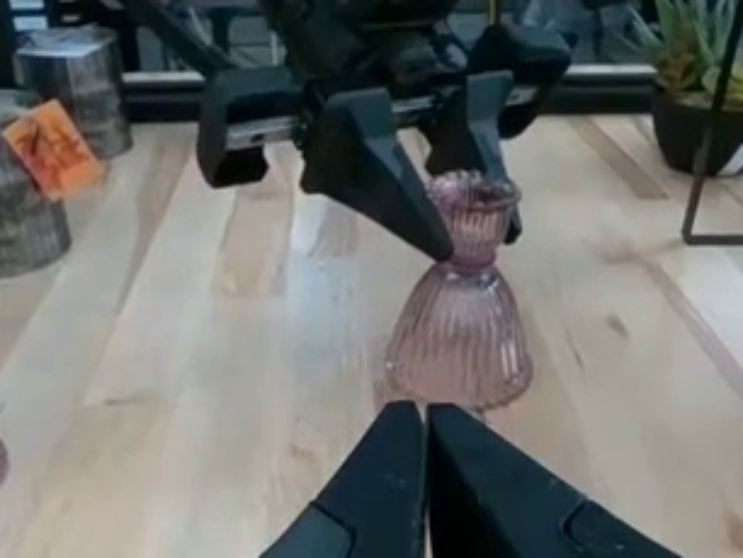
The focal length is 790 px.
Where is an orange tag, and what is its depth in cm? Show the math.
Position in the image: (44, 141)
Edges: (28, 115), (78, 189)
Apparent span = sqrt((78 - 28)^2 + (189 - 115)^2) = 89 px
Actual span: about 4.8 cm
Depth = focal length * actual span / apparent span = 790 * 4.8 / 89 = 42.6 cm
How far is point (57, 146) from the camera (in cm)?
44.5
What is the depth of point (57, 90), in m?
0.583
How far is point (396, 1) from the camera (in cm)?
32.0
